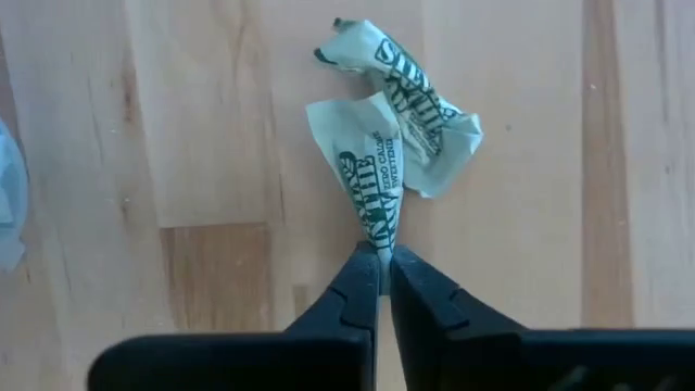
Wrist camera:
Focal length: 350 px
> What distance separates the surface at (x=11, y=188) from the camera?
about 0.116 meters
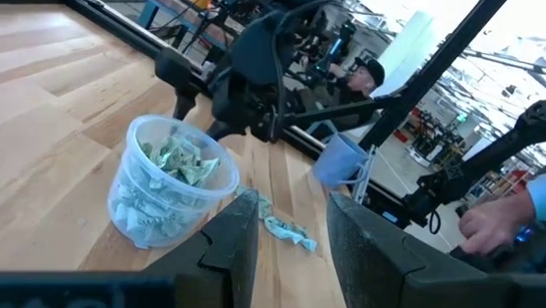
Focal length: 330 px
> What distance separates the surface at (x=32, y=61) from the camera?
about 0.417 meters
